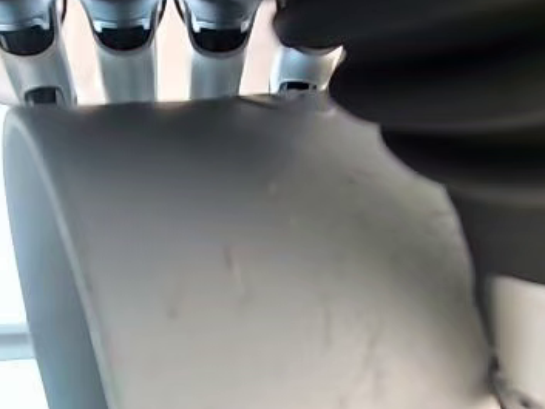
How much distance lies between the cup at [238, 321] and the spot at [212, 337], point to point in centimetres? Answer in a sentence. That's roughly 0.4 cm.
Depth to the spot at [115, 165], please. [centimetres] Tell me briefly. Somewhere near 6.8 cm.
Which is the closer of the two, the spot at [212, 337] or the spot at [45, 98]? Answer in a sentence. The spot at [212, 337] sits closer.
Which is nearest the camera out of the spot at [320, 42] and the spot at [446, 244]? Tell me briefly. The spot at [320, 42].
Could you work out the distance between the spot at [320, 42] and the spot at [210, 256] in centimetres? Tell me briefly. Estimated: 3.4 cm.
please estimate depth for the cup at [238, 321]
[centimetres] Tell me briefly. 6.6 cm or so.
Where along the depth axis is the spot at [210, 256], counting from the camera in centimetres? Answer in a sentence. That's 6.8 cm.
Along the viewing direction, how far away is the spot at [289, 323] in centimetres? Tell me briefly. Roughly 6.8 cm from the viewpoint.
